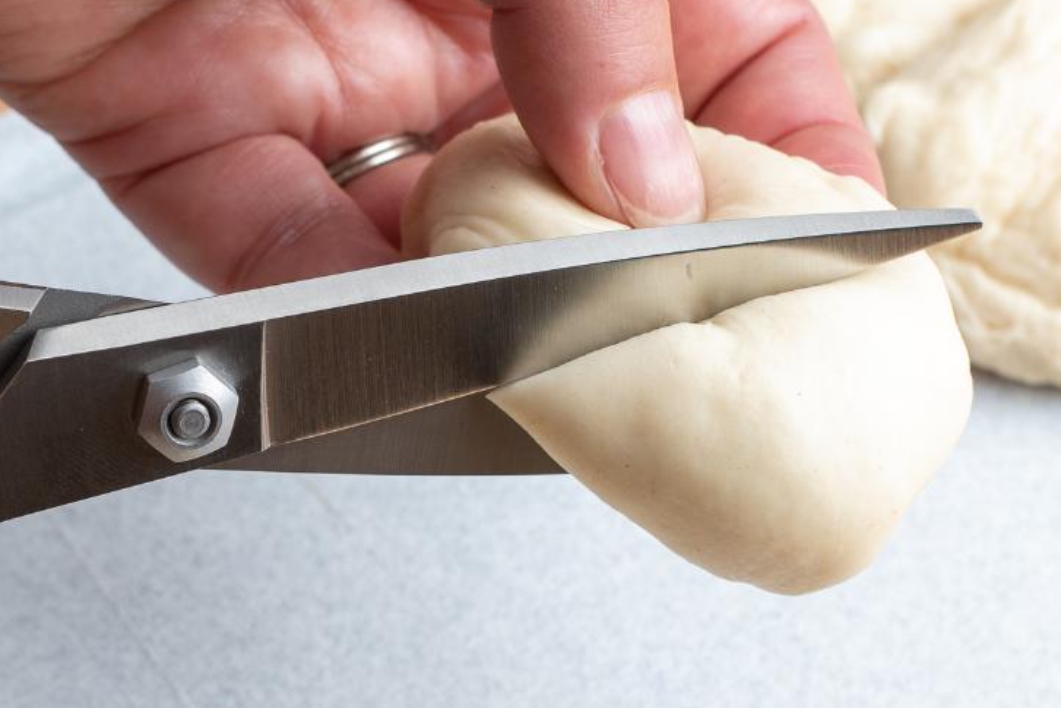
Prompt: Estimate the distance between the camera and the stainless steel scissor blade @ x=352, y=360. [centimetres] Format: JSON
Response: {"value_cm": 40.6}

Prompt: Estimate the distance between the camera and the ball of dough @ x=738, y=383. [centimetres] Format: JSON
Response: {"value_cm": 40.9}

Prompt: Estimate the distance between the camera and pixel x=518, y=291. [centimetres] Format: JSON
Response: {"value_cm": 40.3}

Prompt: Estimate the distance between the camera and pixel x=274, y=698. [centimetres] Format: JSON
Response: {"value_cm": 48.2}

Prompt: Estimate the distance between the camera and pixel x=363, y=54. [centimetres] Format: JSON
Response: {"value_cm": 50.8}

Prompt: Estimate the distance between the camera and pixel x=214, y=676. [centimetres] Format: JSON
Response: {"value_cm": 48.5}

